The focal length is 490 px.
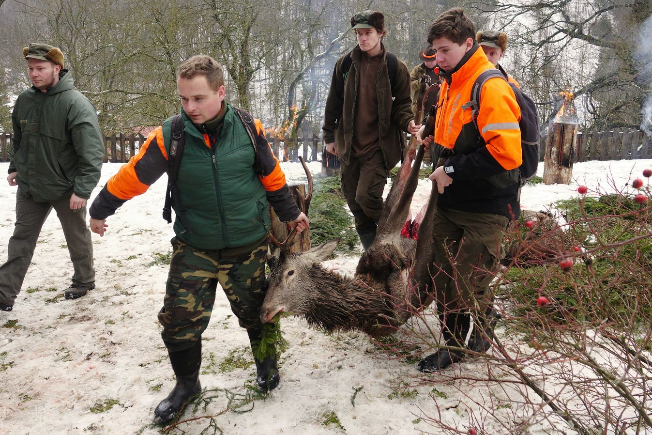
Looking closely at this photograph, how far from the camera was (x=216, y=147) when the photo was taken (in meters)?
2.77

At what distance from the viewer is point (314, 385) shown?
3.30m

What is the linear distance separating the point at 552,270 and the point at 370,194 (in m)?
2.71

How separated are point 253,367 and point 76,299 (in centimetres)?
225

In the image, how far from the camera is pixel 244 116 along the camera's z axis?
2.95m

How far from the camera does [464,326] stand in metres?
3.34

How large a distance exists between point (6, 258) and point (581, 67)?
18.0 m

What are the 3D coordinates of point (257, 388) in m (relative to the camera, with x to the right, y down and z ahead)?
(-0.45, 1.12, 3.22)

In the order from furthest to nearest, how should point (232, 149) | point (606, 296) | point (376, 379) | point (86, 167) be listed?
1. point (86, 167)
2. point (376, 379)
3. point (232, 149)
4. point (606, 296)

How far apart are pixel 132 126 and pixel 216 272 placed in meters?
13.0

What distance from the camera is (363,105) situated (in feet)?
15.0

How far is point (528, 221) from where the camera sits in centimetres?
514

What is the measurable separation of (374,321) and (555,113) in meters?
15.6

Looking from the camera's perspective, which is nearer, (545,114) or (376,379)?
(376,379)

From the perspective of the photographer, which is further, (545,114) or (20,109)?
(545,114)

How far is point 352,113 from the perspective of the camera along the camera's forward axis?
180 inches

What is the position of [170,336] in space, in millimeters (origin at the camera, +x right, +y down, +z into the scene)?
(-909, 695, 2851)

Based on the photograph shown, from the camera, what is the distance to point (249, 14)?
12029 millimetres

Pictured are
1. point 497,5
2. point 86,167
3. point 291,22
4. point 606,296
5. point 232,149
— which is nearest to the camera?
point 606,296

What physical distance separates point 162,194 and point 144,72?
5797 mm

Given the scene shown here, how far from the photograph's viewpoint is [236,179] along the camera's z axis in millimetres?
2814

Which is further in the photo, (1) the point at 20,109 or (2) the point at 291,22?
(2) the point at 291,22

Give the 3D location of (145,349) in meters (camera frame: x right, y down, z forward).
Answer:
(-1.40, 1.01, 3.78)
